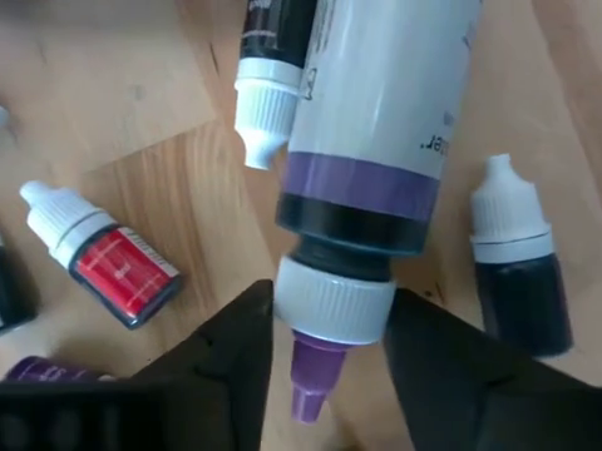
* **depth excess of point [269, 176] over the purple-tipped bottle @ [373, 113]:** 4 centimetres
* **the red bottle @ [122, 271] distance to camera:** 10 centimetres
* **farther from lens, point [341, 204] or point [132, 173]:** point [132, 173]
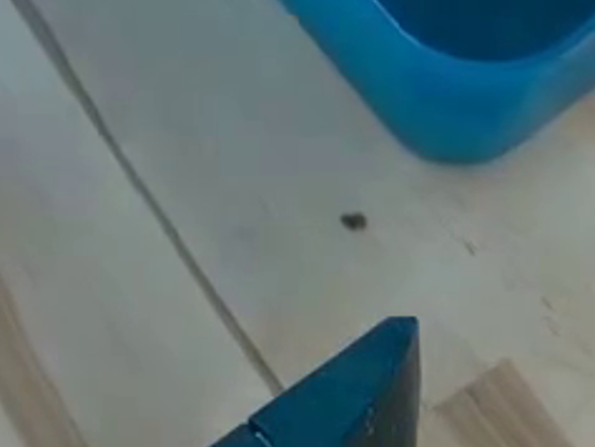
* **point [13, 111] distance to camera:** 20 centimetres
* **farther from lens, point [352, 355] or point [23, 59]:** point [23, 59]
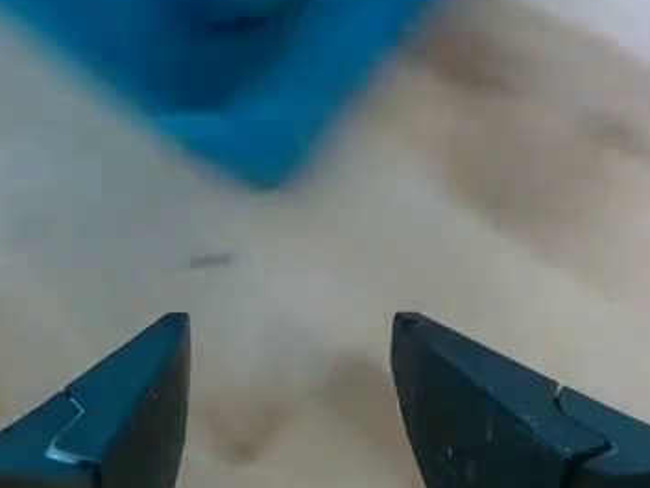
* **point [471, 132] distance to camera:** 17 centimetres
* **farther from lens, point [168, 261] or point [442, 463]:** point [168, 261]
